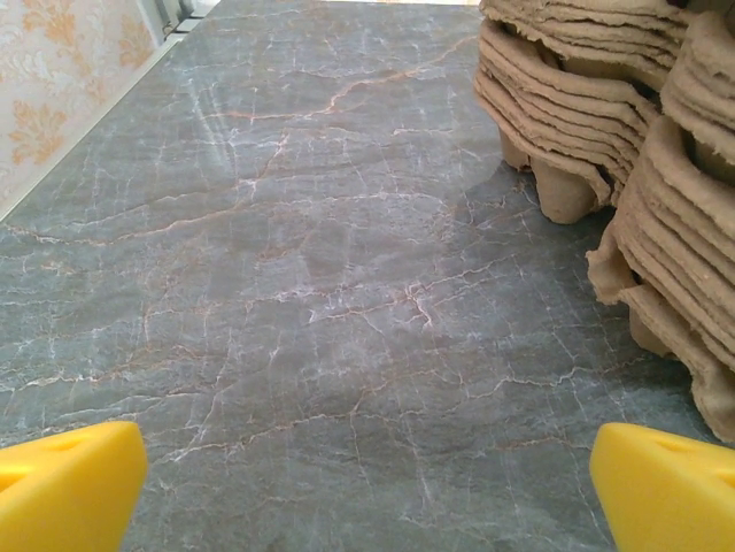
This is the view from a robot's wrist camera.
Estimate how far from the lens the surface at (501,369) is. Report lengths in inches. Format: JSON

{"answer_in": 6.7}

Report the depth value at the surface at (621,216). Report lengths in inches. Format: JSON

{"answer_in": 5.5}

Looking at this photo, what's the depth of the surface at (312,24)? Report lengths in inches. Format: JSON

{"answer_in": 14.3}

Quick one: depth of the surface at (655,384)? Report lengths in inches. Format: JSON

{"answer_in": 6.4}

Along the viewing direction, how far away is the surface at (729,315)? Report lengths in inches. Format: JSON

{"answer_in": 4.1}

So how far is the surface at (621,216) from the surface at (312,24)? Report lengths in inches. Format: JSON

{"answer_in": 12.4}

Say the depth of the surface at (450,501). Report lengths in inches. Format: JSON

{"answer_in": 5.7}

